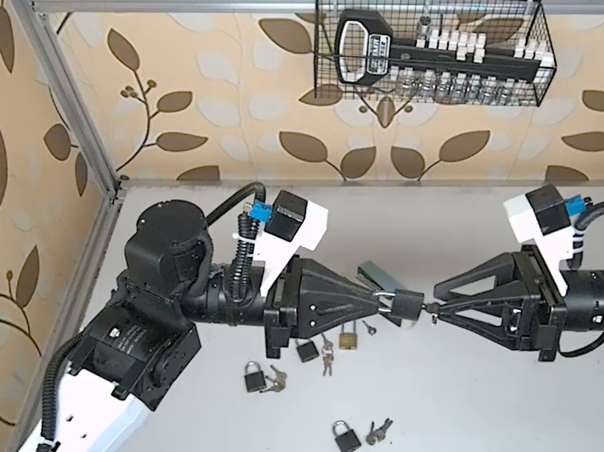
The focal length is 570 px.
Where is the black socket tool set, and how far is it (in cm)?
(366, 48), 85.8 cm
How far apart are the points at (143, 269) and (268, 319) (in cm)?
11.0
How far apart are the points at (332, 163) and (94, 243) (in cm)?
52.7
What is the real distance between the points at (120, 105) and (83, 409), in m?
0.821
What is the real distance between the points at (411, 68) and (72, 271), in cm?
77.7
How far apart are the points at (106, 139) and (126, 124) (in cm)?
6.1
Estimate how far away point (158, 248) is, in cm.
45.8
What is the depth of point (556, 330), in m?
0.487
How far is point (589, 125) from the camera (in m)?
1.139
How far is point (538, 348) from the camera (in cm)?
50.9
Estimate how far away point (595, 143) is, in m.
1.184
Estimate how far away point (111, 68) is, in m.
1.054
